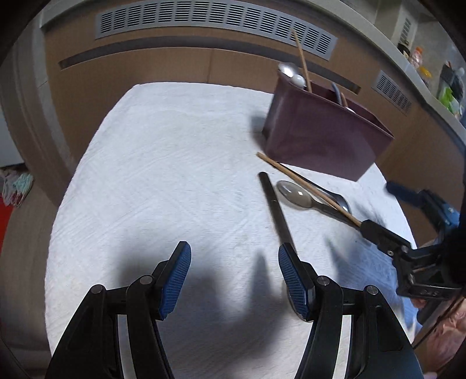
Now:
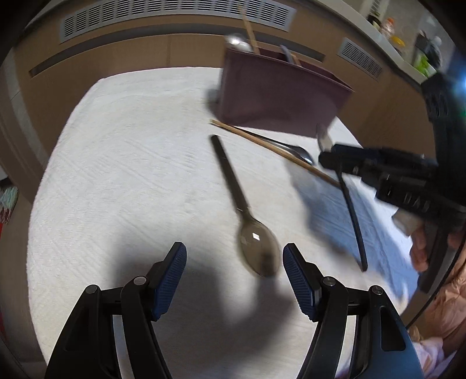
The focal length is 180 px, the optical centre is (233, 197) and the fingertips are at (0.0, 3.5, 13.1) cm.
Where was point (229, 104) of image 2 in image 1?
[278, 139]
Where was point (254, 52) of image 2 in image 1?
[308, 87]
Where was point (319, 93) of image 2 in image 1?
[362, 137]
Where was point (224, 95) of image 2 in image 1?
[275, 129]
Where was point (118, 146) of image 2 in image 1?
[159, 169]
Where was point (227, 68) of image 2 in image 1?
[281, 101]
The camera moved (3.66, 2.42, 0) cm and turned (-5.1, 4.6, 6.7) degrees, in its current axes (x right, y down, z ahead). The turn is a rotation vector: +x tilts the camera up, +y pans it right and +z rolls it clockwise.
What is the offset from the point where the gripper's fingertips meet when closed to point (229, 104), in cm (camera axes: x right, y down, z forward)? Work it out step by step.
In image 1: (278, 139)
Lens distortion: too large to triangulate
Estimated depth ≈ 20.7 cm
Right of the camera ≈ -0.6 cm
Down from the camera ≈ -11.9 cm
Offset = (right, down, depth) − fingertips = (-0.6, -11.9, 20.7) − (0.0, 3.5, 13.1) = (-0.6, -15.4, 7.6) cm
If I closed now, would that point be between the fingertips? no
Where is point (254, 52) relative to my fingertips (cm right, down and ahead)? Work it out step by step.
In image 1: (308, 87)
Lens distortion: too large to triangulate
Estimated depth ≈ 19.4 cm
Right of the camera ≈ 2.9 cm
Down from the camera ≈ -20.8 cm
Offset = (right, down, depth) − fingertips = (2.9, -20.8, 19.4) − (0.0, 3.5, 13.1) = (2.9, -24.3, 6.3) cm
If I closed now, would that point be between the fingertips? no
